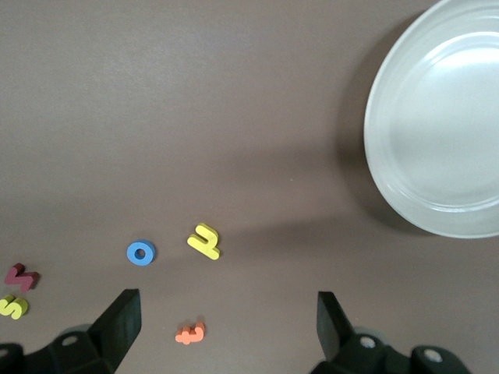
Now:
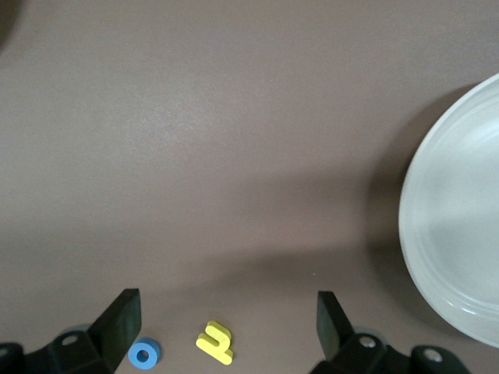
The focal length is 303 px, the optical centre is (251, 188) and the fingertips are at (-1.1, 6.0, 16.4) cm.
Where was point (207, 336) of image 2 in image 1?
[197, 235]
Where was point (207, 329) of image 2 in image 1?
[197, 229]
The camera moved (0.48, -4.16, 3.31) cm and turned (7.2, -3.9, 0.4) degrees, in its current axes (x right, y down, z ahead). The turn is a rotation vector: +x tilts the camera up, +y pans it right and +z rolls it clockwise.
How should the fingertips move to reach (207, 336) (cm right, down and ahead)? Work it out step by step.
Match in image 1: (197, 235)
Lens distortion: small
Without the rotation = (197, 235) rotated by (-7.2, 3.9, -0.4) degrees = (217, 275)
Disparity in y = 275 - 336 = -61 px
Pixels from centre = 275 - 188 = 87 px
Depth = (focal length * move down - pixels from centre * move ahead) / disparity = (303 * (-4.16) - 87 * 3.31) / (-61) = (-1260.48 - 287.97) / (-61) = -1548.45 / (-61) = 25.4 cm
Right of the camera: about -3.7 cm
Down from the camera: about 12.6 cm
From the fingertips = (right, down, depth) - fingertips = (-3.7, 12.6, 25.4) - (-1.1, 6.0, 16.4) = (-2.6, 6.6, 9.0) cm
If I closed now, would that point be between the fingertips? no
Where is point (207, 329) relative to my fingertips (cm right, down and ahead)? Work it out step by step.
Match in image 1: (197, 229)
Lens distortion: small
Without the rotation = (197, 229) rotated by (-7.2, 3.9, -0.4) degrees = (217, 268)
Disparity in y = 268 - 329 = -61 px
Pixels from centre = 268 - 188 = 80 px
Depth = (focal length * move down - pixels from centre * move ahead) / disparity = (303 * (-4.16) - 80 * 3.31) / (-61) = (-1260.48 - 264.8) / (-61) = -1525.28 / (-61) = 25.0 cm
Right of the camera: about -3.6 cm
Down from the camera: about 11.8 cm
From the fingertips = (right, down, depth) - fingertips = (-3.6, 11.8, 25.0) - (-1.1, 6.0, 16.4) = (-2.5, 5.8, 8.6) cm
If I closed now, would that point be between the fingertips? no
